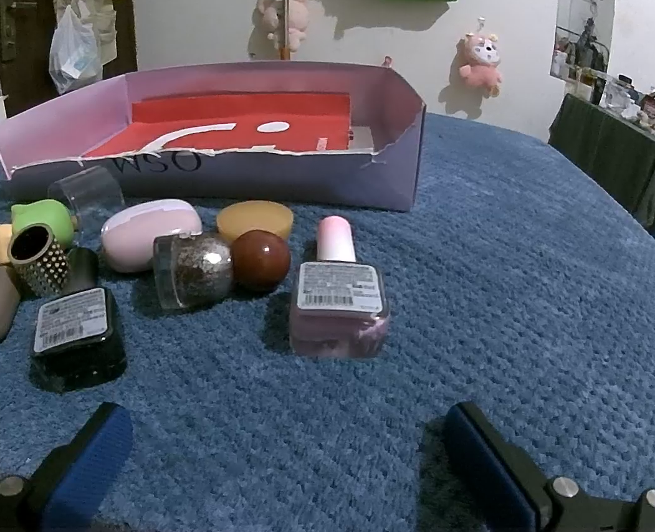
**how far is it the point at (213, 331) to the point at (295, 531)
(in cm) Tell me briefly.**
About 8.1 cm apart.

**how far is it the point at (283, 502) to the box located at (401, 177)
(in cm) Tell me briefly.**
About 18.0 cm apart.

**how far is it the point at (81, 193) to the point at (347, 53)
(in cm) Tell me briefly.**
About 142.4 cm apart.

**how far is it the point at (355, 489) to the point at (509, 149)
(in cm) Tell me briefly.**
About 42.1 cm apart.

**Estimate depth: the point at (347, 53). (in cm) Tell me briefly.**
Roughly 133.6 cm from the viewpoint.

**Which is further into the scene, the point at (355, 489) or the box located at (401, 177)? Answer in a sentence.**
I think the box located at (401, 177).

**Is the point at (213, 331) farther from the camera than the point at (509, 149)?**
No

